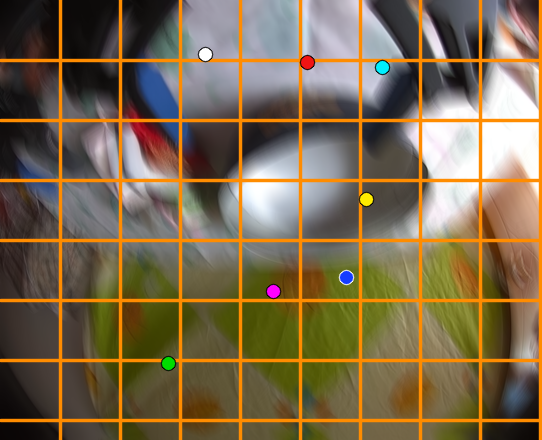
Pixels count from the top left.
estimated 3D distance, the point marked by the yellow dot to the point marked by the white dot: 11.9in.
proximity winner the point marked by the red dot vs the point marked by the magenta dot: The point marked by the red dot.
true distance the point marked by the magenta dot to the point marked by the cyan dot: 20.6in.
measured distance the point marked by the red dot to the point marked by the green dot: 27.2in.
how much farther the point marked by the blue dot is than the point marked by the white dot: 14.7in.
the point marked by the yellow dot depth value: 12.5in.
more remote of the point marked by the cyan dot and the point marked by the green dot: The point marked by the green dot.
